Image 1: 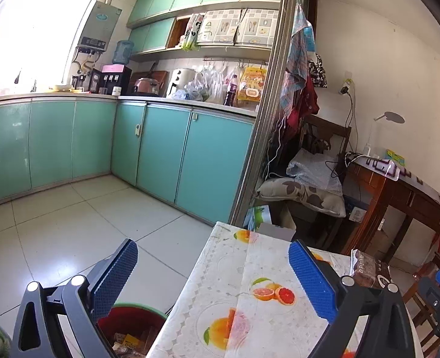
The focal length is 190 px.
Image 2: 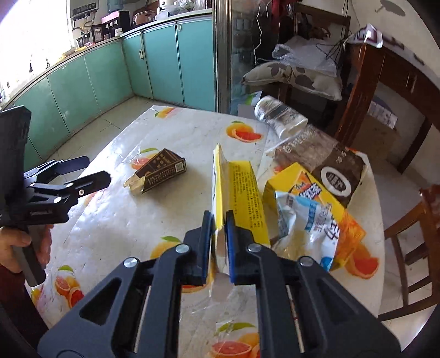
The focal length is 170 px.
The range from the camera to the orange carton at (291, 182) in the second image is 18.6 cm.
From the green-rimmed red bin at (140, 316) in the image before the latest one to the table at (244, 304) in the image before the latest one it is 31.6 cm.
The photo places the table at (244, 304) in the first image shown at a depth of 23.3 cm.
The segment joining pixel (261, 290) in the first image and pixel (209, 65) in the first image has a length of 174.2 cm.
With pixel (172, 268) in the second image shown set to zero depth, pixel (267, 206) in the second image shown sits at 14.6 cm.
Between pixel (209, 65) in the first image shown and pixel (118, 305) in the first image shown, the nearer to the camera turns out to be pixel (118, 305) in the first image shown.
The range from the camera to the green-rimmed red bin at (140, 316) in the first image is 35.4 cm.
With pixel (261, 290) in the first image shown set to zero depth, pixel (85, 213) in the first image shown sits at 71.7 cm.
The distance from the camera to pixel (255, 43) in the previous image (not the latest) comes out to 105.2 cm.
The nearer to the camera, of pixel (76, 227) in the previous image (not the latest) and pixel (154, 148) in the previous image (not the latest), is pixel (76, 227) in the previous image (not the latest).
